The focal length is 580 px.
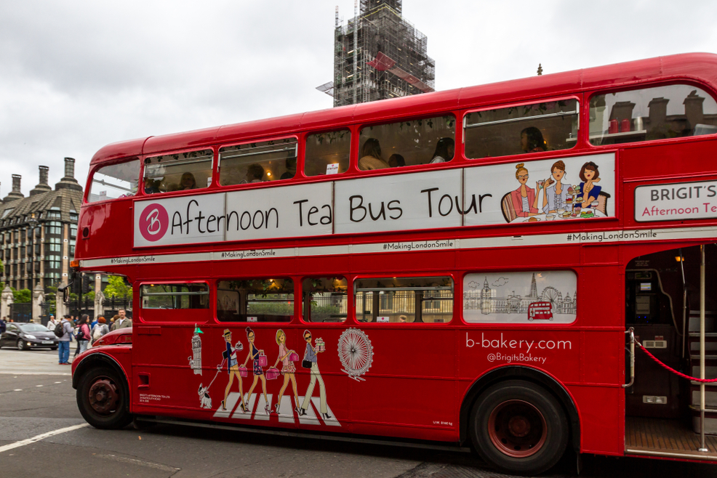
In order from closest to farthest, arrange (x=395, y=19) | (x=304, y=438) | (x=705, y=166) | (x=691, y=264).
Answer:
(x=705, y=166), (x=691, y=264), (x=304, y=438), (x=395, y=19)

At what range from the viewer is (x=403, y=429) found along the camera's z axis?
6.67 metres

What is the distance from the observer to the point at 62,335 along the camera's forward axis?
61.8 ft

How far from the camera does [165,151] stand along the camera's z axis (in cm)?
855

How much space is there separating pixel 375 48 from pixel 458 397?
7360cm

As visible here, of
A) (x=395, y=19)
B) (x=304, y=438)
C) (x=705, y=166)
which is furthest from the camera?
(x=395, y=19)

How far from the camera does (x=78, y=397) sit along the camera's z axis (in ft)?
29.1

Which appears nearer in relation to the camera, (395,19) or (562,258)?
(562,258)

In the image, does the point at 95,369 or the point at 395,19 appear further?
the point at 395,19

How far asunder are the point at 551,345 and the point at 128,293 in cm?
920

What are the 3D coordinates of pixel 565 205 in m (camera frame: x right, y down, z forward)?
(2.17, -0.36, 6.05)

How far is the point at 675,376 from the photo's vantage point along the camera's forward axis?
21.9ft

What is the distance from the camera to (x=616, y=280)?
5841 millimetres

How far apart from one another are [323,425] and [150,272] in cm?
343

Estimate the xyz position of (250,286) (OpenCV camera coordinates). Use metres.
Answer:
(-1.45, 0.64, 7.73)

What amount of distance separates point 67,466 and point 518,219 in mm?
5791

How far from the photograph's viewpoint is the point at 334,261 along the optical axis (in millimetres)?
7157

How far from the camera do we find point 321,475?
244 inches

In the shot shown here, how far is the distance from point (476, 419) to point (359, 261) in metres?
2.24

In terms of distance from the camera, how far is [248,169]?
7900mm

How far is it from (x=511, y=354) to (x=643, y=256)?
2.15 metres

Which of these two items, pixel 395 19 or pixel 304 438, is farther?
pixel 395 19

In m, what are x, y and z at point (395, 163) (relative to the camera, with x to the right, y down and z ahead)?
(0.45, -0.91, 6.98)
